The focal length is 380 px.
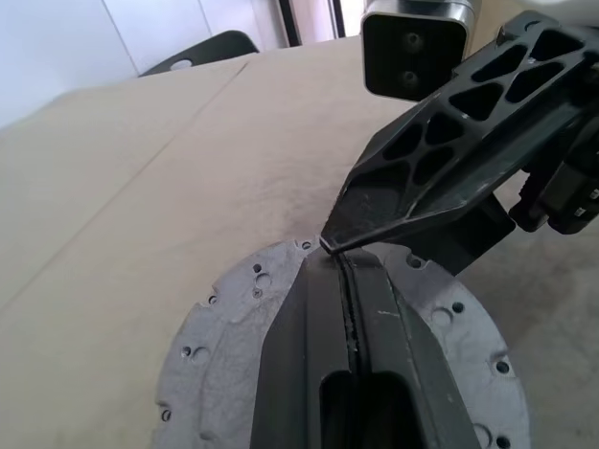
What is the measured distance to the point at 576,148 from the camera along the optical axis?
3.66 inches

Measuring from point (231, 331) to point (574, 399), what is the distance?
94mm

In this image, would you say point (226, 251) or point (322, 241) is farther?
point (226, 251)

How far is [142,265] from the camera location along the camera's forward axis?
7.81 inches

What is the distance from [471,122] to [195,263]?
14.6 centimetres

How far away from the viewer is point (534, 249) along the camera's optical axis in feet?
0.473

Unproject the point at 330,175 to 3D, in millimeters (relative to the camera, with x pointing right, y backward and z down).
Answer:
(18, -223, -29)

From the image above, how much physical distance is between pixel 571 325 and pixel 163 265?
174 millimetres

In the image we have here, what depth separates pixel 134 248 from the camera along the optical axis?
21.3 centimetres

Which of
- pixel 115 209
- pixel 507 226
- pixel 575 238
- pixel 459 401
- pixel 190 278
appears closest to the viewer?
pixel 459 401

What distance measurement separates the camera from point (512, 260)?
140 millimetres

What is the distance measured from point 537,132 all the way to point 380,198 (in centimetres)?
3.6

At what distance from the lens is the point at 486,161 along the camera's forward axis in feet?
0.256

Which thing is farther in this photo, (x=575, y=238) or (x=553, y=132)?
(x=575, y=238)

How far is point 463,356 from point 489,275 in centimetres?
4.4

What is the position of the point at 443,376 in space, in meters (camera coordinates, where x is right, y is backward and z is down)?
(0.025, -0.065, 0.026)

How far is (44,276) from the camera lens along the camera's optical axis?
0.212m

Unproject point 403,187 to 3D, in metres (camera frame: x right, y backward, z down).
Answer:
(0.022, -0.081, -0.008)

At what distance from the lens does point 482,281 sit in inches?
5.23

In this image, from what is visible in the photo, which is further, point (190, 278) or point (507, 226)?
point (190, 278)

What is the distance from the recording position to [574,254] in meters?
0.140

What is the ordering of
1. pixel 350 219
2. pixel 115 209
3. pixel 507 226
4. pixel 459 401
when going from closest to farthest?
pixel 459 401, pixel 350 219, pixel 507 226, pixel 115 209

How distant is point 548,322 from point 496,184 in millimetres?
69
